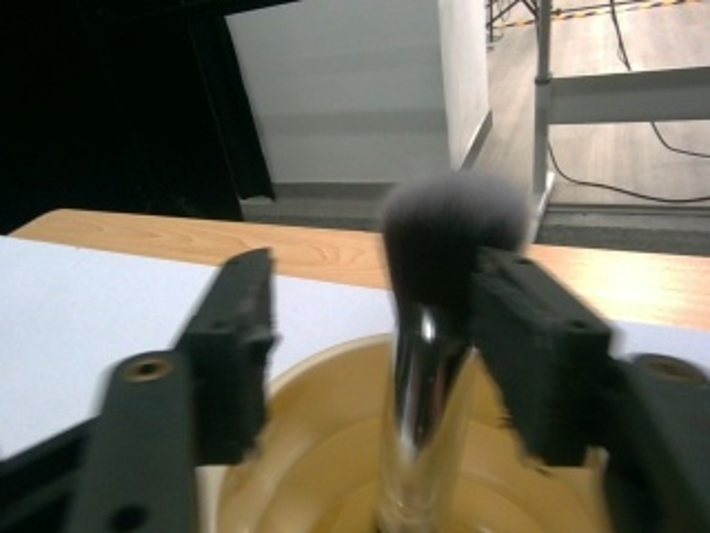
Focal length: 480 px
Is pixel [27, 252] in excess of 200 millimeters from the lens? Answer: yes
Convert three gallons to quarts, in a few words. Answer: 12 quarts
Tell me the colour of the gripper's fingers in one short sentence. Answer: The gripper's fingers are black.
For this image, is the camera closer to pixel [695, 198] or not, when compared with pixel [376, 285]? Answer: no
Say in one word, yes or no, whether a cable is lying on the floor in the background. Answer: Yes
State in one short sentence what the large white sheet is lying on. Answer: The white sheet is lying on a wooden table.
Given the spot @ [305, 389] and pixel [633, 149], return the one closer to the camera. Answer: the spot @ [305, 389]
